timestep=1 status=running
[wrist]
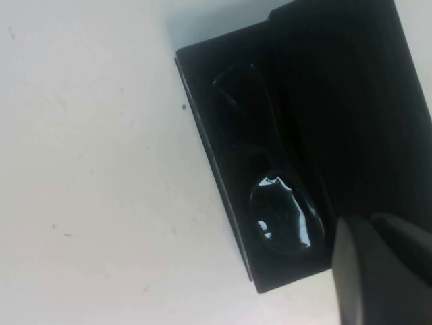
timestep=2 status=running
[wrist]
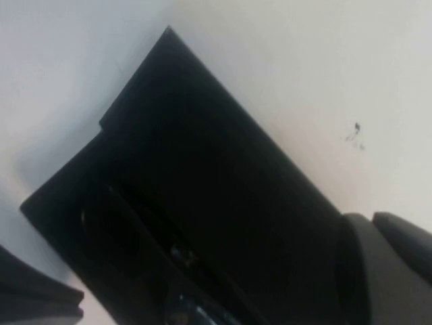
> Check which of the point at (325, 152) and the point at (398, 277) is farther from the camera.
point at (325, 152)
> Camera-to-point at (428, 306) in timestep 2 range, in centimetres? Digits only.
7.6
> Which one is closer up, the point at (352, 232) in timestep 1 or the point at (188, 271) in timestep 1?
point at (352, 232) in timestep 1
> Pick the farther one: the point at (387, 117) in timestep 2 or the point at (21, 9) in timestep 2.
point at (21, 9) in timestep 2
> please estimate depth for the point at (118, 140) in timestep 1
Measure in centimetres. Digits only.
29.2
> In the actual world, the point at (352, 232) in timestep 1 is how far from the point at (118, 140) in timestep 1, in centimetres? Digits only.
21.7
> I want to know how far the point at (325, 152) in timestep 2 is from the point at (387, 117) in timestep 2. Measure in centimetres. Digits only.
4.4
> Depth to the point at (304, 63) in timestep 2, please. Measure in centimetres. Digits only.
26.8
